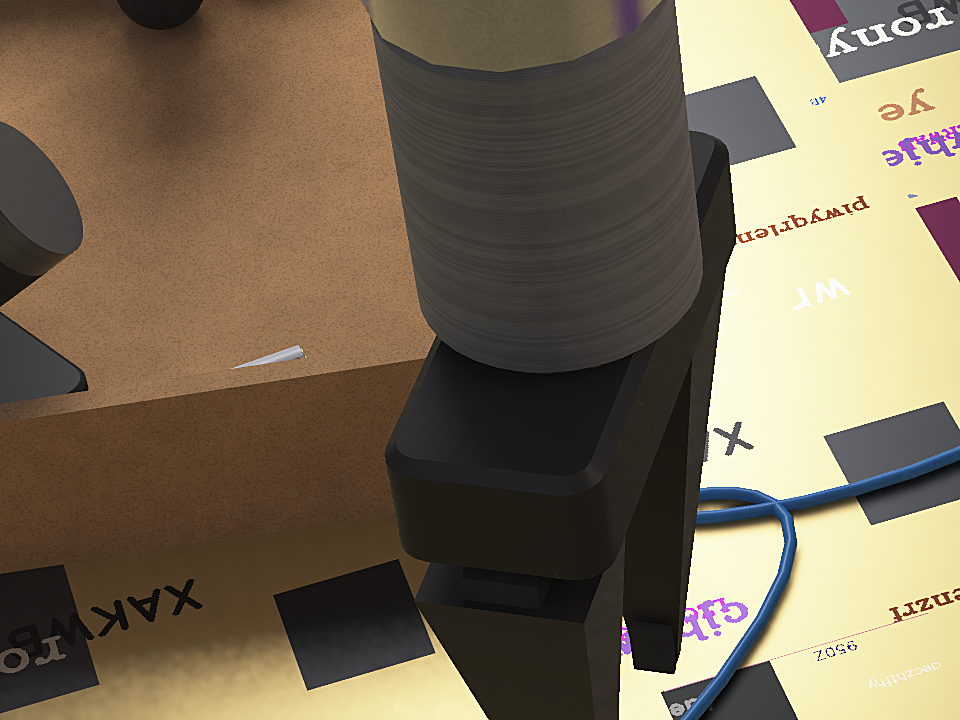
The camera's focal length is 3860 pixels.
Give me the range from the camera to pixel (449,296). Report lengths in cm. Format: JSON
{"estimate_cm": 74.6}

Depth to pixel (540,1), please. Report lengths in cm. Format: JSON
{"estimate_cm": 68.9}

In this picture, how far from the camera is pixel (487,696), in cm? Format: JSON
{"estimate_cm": 78.6}

How far is pixel (495,409) from me, looking through this camera, in cm? Format: JSON
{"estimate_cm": 74.6}

Of pixel (24,261) and pixel (608,278), which one is farther from the camera? Format: JSON
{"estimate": "pixel (24,261)"}

At what distance from the camera does pixel (671,226) appear, in cm? Format: JSON
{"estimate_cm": 74.0}

